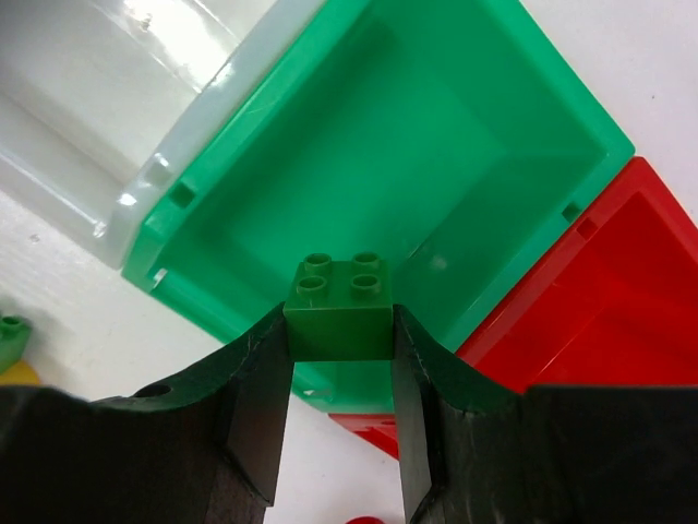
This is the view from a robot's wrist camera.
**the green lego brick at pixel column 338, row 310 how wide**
Best guess: 3.1 centimeters.

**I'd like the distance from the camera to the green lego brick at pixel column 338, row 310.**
The green lego brick at pixel column 338, row 310 sits about 12.1 centimeters away.

